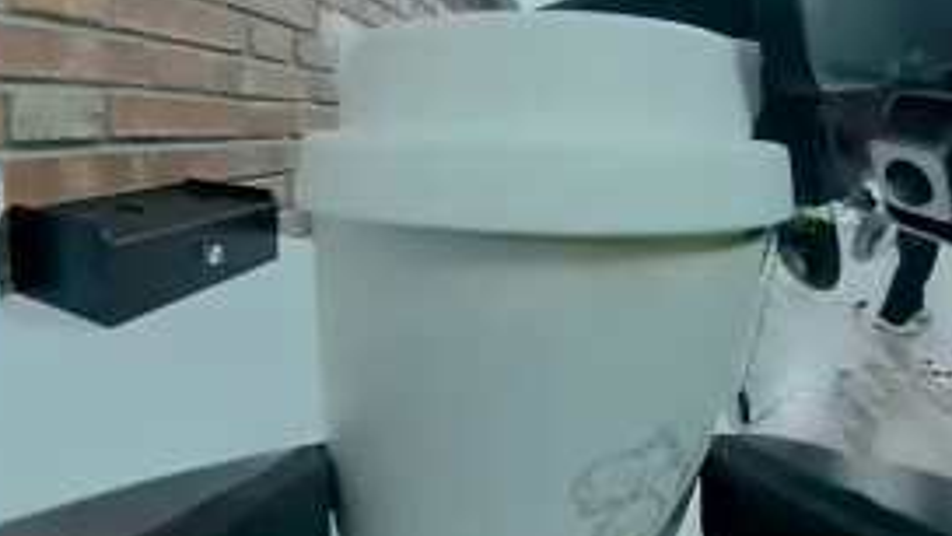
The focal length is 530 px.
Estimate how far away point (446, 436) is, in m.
0.060
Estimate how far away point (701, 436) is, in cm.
6.8
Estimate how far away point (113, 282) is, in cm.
34.9
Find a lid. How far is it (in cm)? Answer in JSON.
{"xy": [526, 117], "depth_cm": 5.5}
